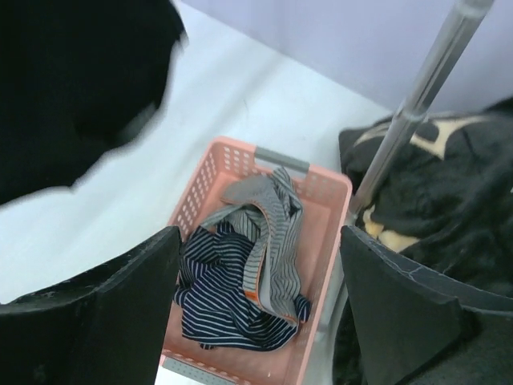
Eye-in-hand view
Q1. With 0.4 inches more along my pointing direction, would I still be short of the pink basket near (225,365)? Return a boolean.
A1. True

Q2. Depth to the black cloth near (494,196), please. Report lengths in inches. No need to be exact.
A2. Roughly 13 inches

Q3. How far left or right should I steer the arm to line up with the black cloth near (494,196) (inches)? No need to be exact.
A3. Right 9 inches

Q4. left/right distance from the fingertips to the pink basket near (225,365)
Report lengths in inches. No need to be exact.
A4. Left 2 inches

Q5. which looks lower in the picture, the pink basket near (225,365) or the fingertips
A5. The pink basket near (225,365)

